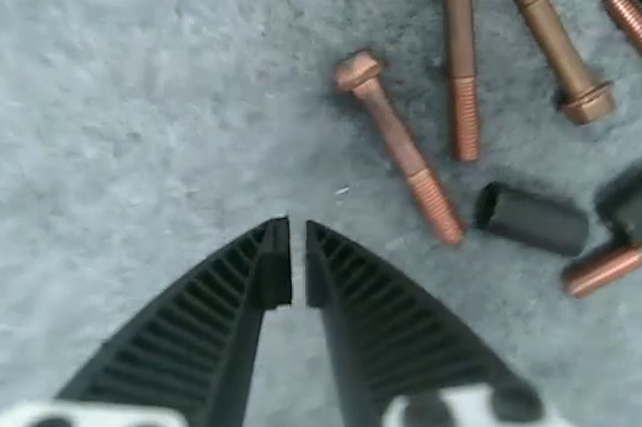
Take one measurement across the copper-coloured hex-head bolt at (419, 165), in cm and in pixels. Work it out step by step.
Physical size ≈ 7.4 cm
Endpoints: (347, 58), (464, 232)
Size in the image = √((464 - 347)² + (232 - 58)²) = 210 px
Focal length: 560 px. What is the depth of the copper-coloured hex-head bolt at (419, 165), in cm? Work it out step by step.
Depth = focal length · physical size / size in the image = 560 · 7.4 / 210 = 19.7 cm
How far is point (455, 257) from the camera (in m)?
0.204
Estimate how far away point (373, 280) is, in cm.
10.8
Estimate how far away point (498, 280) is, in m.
0.205
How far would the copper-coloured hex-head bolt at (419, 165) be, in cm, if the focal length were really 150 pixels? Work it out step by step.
Depth = focal length · physical size / size in the image = 150 · 7.4 / 210 = 5.3 cm
